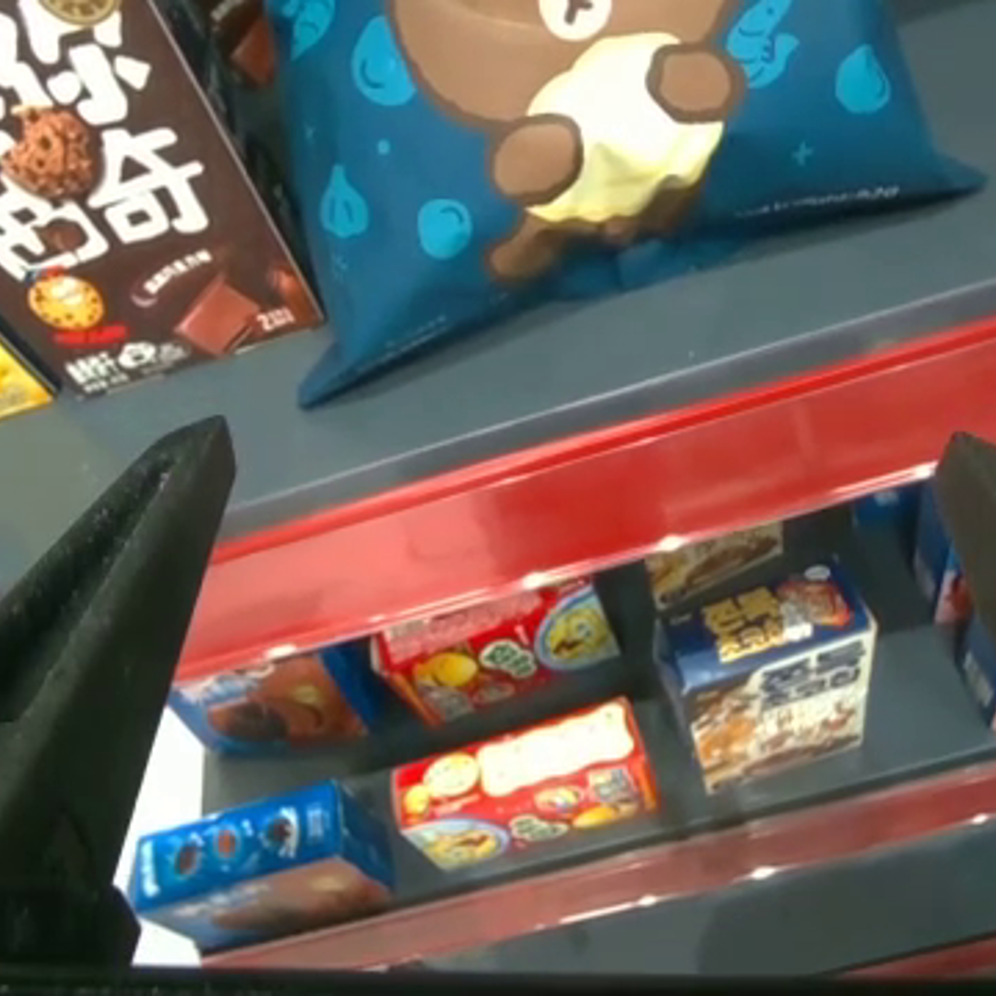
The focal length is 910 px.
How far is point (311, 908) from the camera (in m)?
0.56
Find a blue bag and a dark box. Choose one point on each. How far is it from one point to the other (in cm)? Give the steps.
Blue bag: pixel (593, 112), depth ≈ 21.4 cm
Dark box: pixel (42, 167), depth ≈ 23.5 cm
Gap across the image ≈ 14.1 cm
Depth gap = 23.5 - 21.4 = 2.1 cm
Straight-line distance = sqrt(gap across the image^2 + depth gap^2) = sqrt(14.1^2 + 2.1^2) = 14.3 cm
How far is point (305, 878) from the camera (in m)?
0.53
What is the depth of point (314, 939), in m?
0.58
